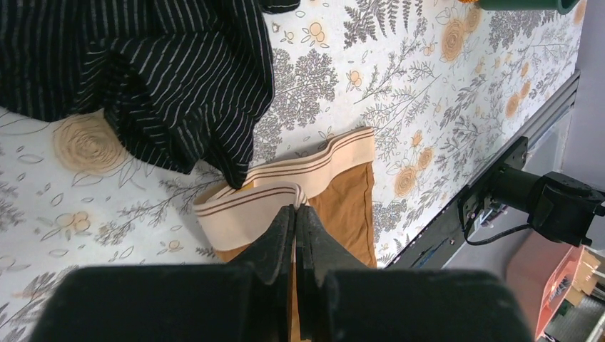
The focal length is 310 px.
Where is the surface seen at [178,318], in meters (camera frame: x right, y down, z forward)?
(-0.012, 0.014, 0.030)

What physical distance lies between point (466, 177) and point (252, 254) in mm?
477

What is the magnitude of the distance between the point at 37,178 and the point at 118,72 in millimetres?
82

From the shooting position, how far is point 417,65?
1.081 ft

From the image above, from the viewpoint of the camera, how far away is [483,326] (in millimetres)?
29

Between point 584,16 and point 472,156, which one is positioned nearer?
point 472,156

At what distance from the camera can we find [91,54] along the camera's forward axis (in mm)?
142

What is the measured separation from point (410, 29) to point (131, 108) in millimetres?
268

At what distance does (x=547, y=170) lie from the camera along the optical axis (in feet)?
2.266

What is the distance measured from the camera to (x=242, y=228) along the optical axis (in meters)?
0.233

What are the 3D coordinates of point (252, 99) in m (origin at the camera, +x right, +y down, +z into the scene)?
(-0.034, -0.049, 0.198)

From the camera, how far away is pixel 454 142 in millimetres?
426

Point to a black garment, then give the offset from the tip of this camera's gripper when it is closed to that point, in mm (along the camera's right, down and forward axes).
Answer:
(164, 78), offset (-67, -66, 2)

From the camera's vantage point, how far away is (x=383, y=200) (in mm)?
373

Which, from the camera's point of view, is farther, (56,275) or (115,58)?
(56,275)

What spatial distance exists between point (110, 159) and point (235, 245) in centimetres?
10.6

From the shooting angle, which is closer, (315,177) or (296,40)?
(296,40)

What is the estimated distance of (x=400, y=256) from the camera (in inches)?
17.33
